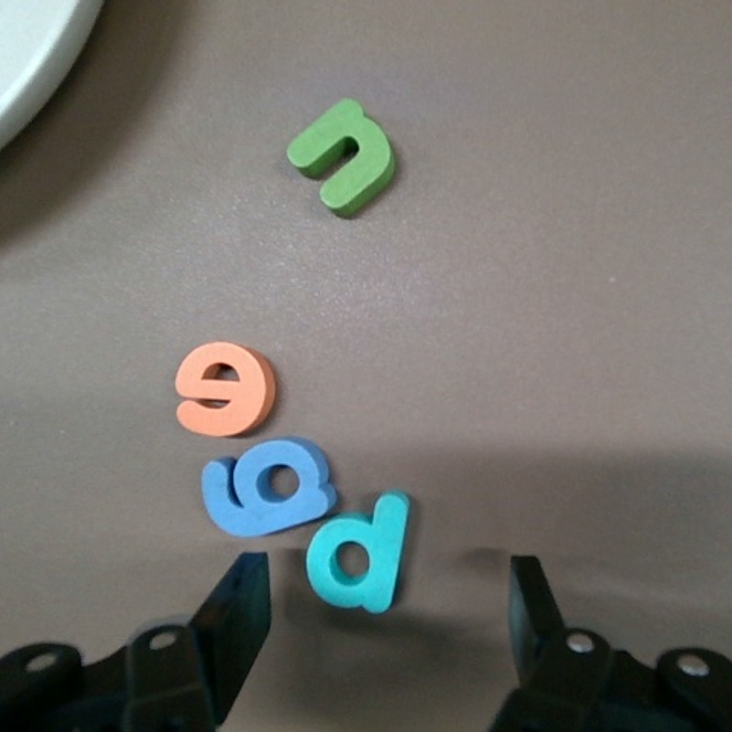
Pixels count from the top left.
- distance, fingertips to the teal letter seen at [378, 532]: 0.019 m
